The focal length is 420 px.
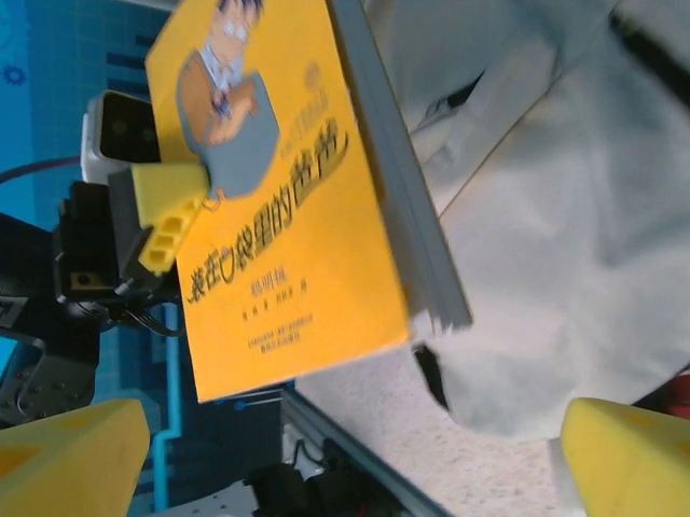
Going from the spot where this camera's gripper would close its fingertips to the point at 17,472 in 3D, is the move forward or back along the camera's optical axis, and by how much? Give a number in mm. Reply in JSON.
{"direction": "back", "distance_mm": 30}

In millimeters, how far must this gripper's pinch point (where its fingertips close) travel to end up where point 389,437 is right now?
454

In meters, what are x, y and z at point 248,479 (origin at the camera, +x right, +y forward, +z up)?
(-0.117, 0.501, -0.260)

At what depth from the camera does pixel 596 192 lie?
219 mm

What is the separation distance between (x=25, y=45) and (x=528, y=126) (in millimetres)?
757

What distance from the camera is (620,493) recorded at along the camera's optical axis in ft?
0.24

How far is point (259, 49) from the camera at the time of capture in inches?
6.95

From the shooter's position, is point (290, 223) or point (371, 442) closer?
point (290, 223)

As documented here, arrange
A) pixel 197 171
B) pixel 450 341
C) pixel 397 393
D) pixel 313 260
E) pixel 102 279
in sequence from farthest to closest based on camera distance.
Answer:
pixel 397 393, pixel 450 341, pixel 102 279, pixel 197 171, pixel 313 260

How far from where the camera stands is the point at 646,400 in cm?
23.6

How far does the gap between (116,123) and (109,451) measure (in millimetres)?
232

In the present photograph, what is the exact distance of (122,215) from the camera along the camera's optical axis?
0.704ft

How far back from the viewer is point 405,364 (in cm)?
47.5

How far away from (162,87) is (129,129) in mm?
37

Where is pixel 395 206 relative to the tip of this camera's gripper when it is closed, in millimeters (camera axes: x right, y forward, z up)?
(14, 37, 52)

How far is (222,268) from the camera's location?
195 mm

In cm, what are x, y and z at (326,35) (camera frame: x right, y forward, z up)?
(-0.7, 14.8, 8.0)

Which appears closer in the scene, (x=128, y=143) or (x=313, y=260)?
(x=313, y=260)

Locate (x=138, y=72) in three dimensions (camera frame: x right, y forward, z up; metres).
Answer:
(-0.356, 0.716, 0.326)

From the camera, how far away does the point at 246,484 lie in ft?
1.63

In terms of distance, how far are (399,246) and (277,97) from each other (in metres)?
0.09

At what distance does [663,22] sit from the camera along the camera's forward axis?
213 millimetres

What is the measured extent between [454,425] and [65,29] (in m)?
0.81

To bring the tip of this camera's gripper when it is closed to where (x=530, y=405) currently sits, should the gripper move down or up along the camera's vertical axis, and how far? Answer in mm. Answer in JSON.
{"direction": "down", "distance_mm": 53}

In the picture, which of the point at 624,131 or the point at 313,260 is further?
the point at 624,131

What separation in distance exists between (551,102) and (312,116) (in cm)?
16.4

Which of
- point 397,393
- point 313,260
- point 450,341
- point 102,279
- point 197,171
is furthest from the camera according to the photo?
point 397,393
